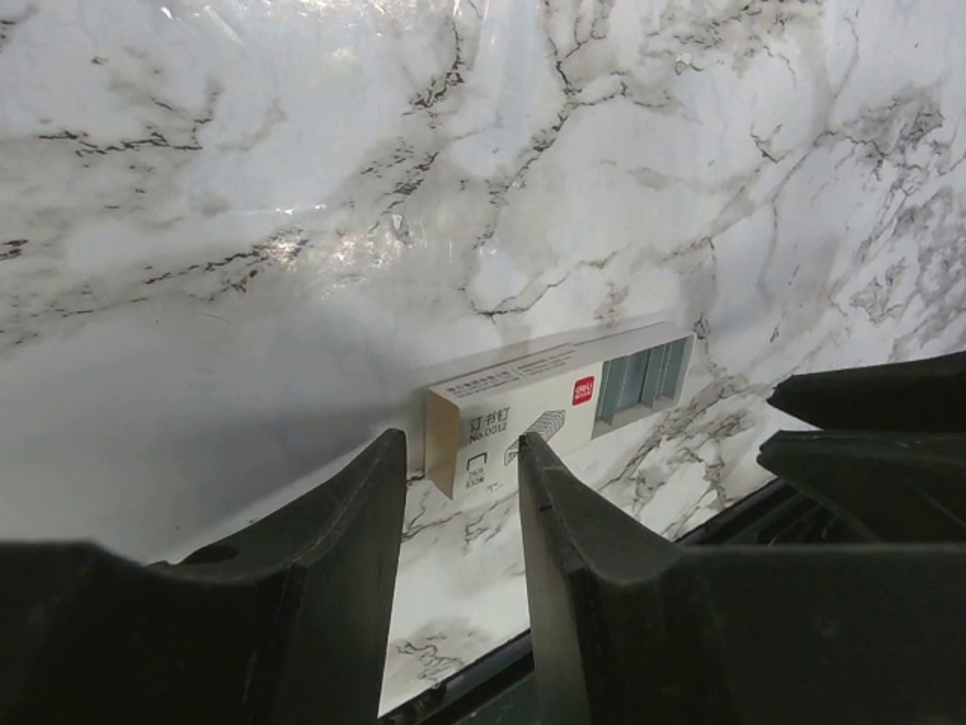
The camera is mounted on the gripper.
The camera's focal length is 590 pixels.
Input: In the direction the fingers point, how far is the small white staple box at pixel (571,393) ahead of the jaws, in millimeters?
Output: 25 mm more.
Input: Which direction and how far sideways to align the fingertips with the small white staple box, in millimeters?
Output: Roughly 31 mm right for the small white staple box.
